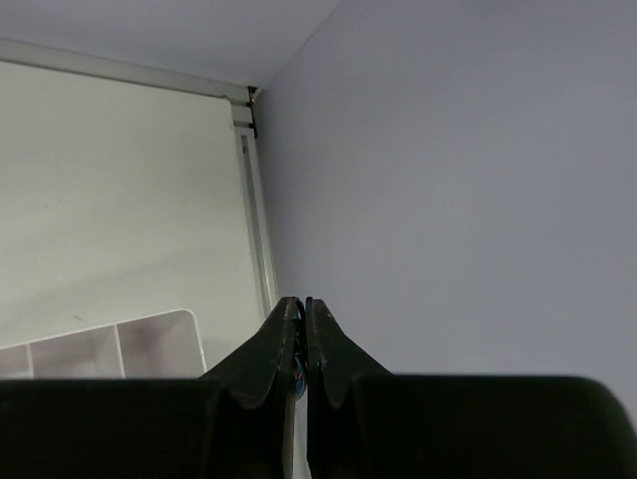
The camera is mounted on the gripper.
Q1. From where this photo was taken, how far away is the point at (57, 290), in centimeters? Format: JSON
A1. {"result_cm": 36.5}

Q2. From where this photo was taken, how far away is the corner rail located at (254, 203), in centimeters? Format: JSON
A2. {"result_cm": 52.3}

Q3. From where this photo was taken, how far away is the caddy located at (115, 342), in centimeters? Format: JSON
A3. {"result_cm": 27.8}

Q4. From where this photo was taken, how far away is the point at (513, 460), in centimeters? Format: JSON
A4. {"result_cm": 3.0}

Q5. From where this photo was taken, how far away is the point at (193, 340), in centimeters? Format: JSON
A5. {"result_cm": 29.7}

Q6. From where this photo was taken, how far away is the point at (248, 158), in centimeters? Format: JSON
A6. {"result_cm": 53.4}

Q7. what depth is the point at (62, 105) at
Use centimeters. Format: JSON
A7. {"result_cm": 40.4}

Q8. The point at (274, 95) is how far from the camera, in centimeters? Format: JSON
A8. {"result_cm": 54.1}

